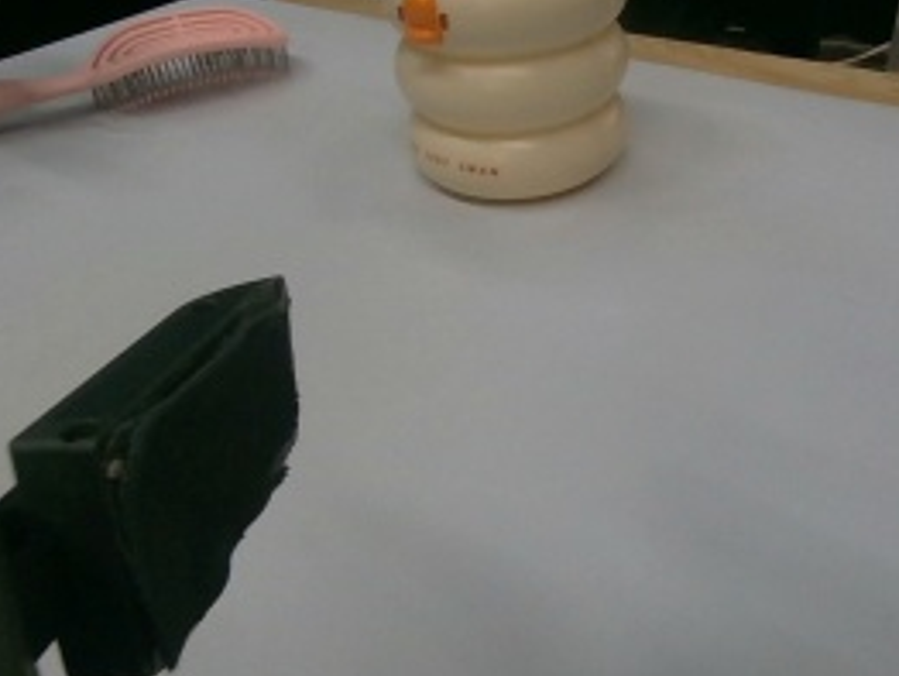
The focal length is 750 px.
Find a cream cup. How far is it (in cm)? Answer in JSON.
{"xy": [509, 56], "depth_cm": 28.4}
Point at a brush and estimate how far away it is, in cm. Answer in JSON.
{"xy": [104, 63], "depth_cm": 43.5}
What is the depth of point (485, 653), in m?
0.169
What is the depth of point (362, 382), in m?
0.243
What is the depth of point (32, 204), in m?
0.357
